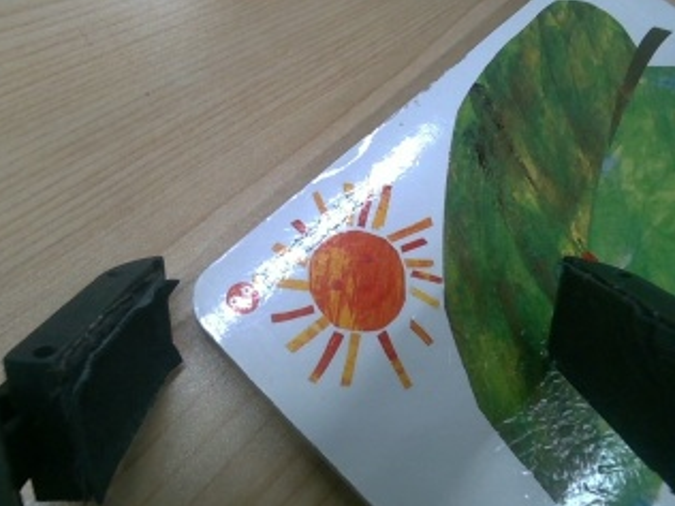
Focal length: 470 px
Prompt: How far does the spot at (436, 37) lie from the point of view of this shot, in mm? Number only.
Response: 156

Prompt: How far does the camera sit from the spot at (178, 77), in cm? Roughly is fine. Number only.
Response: 13

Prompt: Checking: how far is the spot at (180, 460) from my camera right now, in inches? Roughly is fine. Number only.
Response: 4

